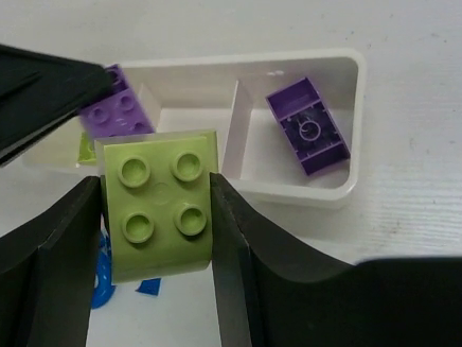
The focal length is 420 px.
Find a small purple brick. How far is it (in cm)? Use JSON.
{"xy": [301, 114], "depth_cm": 27.1}
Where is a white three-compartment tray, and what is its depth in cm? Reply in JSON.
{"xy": [212, 92], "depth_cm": 34.6}
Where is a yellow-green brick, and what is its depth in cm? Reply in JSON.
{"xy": [158, 190], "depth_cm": 12.5}
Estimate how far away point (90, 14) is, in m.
0.498
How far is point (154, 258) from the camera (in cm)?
12.4
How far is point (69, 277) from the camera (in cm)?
9.0
